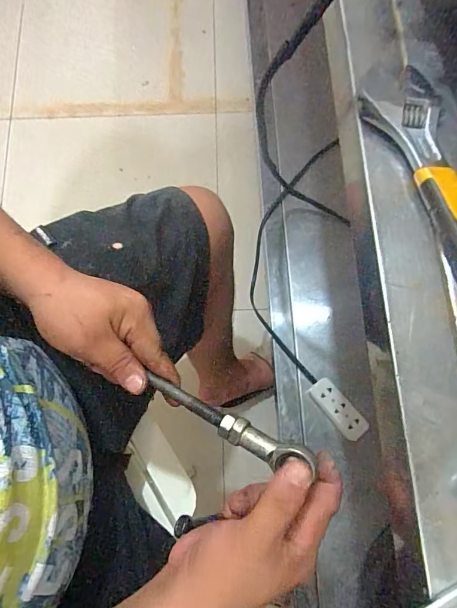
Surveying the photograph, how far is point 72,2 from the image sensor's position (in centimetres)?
153.0

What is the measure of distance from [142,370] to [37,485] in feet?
0.39

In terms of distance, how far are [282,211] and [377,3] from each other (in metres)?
0.50

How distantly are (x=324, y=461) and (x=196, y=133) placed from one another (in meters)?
1.15

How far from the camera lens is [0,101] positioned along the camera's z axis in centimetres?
149.2

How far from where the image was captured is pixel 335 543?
658 mm

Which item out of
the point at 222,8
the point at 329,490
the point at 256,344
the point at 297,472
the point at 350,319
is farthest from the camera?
the point at 222,8

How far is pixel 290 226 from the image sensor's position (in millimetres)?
837

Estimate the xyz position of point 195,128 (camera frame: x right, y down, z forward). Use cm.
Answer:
(-9.9, -50.4, 127.1)

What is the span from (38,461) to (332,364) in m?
0.54

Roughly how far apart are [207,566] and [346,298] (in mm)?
597

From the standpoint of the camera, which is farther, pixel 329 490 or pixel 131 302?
pixel 131 302

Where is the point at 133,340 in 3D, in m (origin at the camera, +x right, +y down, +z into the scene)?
(-0.077, 0.032, 0.329)

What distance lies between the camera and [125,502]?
44.5 centimetres

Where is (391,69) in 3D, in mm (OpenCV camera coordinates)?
(111, -159, 310)

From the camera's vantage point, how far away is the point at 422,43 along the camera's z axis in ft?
1.09

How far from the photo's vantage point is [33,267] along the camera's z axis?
334 millimetres

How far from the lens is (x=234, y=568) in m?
0.25

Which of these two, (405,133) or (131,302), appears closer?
(405,133)

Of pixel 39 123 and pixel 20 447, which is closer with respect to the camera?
pixel 20 447

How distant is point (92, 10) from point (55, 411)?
163.9cm

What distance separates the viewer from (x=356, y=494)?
68.2 centimetres

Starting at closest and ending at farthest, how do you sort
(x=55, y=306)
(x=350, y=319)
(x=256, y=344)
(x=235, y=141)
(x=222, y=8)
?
1. (x=55, y=306)
2. (x=350, y=319)
3. (x=256, y=344)
4. (x=235, y=141)
5. (x=222, y=8)
